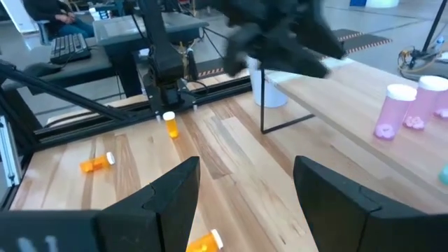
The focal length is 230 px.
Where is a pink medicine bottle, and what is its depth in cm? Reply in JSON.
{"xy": [402, 93], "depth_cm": 24.6}
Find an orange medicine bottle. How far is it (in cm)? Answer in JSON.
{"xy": [101, 162], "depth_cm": 48.7}
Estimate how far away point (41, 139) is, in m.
0.571
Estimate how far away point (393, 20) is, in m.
4.088
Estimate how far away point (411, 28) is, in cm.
381.1
